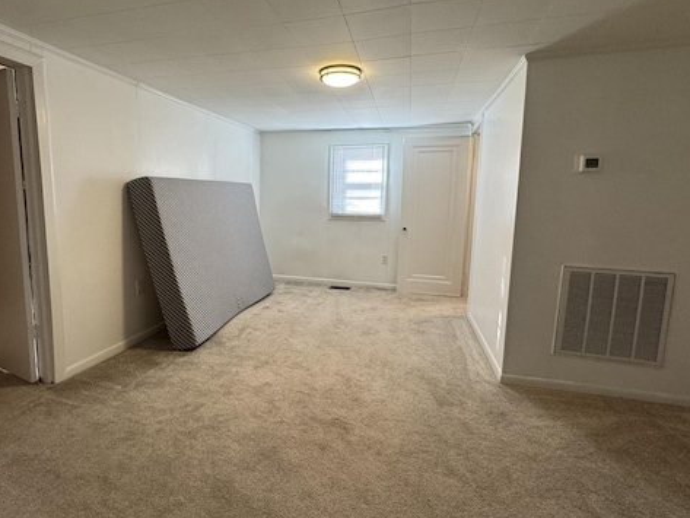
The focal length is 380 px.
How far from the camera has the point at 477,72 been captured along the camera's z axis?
2.86 metres

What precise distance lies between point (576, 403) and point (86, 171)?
3692 mm

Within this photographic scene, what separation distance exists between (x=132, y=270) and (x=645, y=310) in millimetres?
3766

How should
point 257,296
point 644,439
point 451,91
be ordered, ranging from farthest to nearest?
point 257,296, point 451,91, point 644,439

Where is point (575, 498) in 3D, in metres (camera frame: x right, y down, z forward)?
(0.98, 1.04, 1.86)

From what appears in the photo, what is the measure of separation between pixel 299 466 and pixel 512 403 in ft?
4.88

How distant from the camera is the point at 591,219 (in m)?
2.65

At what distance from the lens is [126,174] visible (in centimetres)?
290

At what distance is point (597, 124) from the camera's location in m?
2.55

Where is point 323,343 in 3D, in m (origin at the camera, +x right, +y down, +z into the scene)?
(-0.22, 0.74, 3.40)

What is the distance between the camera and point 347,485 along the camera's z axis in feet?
5.88

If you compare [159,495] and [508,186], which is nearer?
[159,495]

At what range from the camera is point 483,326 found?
3591mm

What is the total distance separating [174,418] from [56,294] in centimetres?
119

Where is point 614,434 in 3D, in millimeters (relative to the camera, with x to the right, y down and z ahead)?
(1465, 960, 2380)

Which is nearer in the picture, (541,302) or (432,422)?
(432,422)

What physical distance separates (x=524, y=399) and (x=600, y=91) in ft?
6.56

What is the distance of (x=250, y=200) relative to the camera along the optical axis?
4816mm

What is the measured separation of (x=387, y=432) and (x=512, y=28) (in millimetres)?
2320

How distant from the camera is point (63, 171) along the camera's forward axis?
2.31 m

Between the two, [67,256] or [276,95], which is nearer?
[67,256]

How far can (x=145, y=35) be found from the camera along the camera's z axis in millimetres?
2003

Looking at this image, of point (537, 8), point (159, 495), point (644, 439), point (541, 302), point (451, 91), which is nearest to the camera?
point (159, 495)
